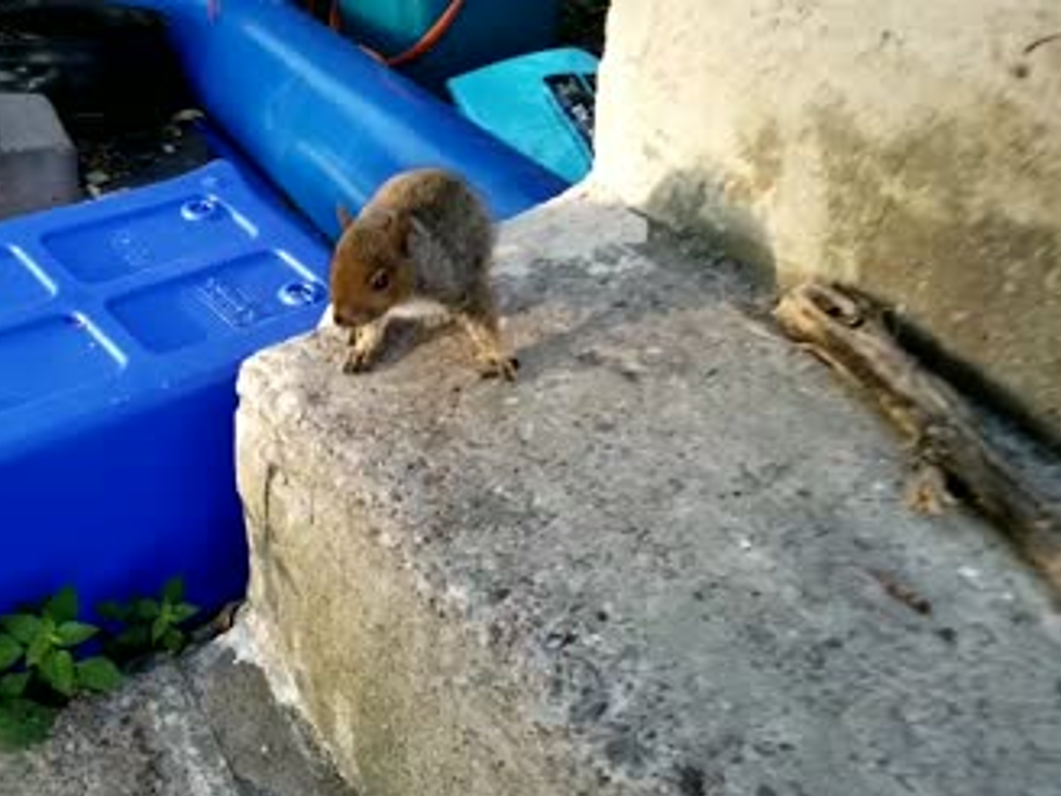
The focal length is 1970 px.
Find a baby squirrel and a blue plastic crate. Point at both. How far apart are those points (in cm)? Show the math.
Baby squirrel: at (418, 263), depth ≈ 135.7 cm
Blue plastic crate: at (14, 402), depth ≈ 145.9 cm
Offset across the image ≈ 31.3 cm
Depth offset = 145.9 - 135.7 = 10.2 cm
Total distance = √(offset across the image² + depth offset²) = √(31.3² + 10.2²) = 32.9 cm
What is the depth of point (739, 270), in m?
1.44
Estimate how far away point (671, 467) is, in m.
1.26
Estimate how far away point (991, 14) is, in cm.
123.2
